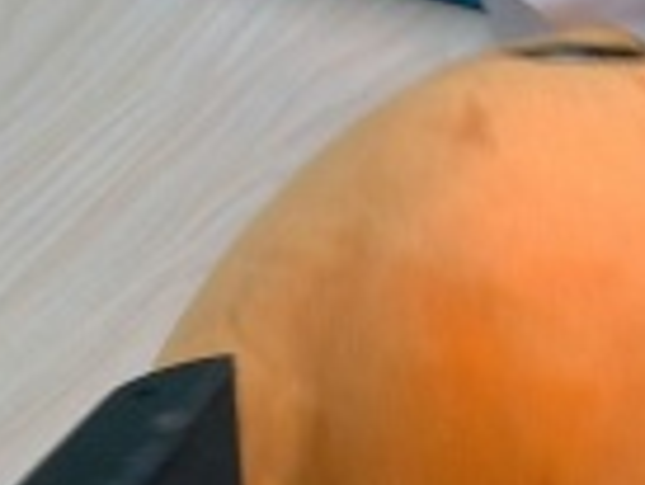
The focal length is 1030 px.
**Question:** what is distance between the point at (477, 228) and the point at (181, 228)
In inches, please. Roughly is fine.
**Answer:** 7 in.

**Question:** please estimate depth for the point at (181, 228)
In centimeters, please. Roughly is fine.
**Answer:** 27 cm.

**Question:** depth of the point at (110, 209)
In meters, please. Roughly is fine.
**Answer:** 0.28 m.

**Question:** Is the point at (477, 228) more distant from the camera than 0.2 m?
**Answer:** No.

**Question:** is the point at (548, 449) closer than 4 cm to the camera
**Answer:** No.

